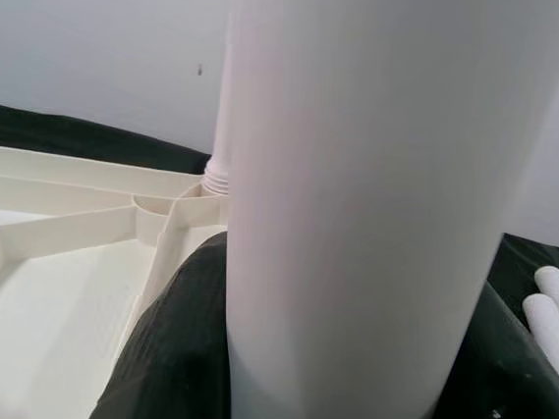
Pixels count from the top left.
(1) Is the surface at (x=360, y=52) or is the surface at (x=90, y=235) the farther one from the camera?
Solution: the surface at (x=90, y=235)
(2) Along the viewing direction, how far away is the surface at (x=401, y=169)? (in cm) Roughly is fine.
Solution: 5 cm
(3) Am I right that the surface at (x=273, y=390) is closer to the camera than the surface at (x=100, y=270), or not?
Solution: yes
